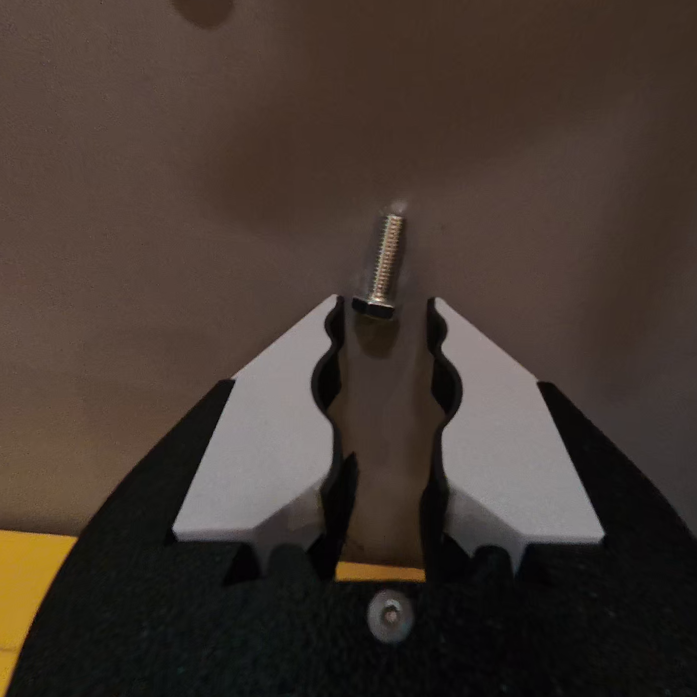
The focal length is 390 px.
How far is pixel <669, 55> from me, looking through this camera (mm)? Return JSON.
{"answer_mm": 120}
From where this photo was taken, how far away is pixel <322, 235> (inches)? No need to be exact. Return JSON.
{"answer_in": 6}
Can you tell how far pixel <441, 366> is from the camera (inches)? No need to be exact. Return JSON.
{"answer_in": 4}
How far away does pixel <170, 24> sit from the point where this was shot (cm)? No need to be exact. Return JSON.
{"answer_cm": 12}
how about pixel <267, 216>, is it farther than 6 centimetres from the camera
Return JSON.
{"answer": true}
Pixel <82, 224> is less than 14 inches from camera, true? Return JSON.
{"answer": true}
